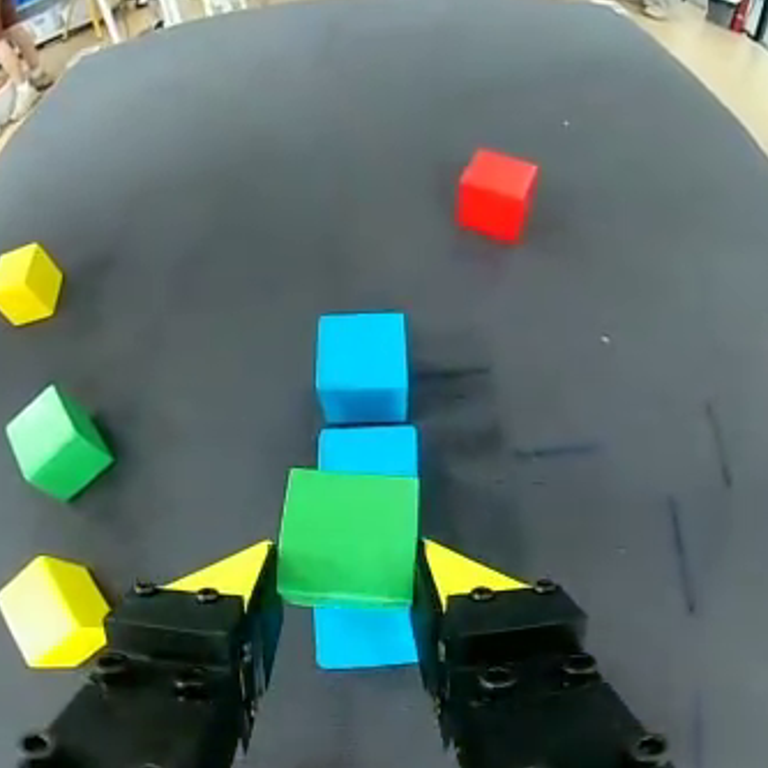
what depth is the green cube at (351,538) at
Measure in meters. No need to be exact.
0.10
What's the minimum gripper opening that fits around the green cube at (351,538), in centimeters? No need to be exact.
3
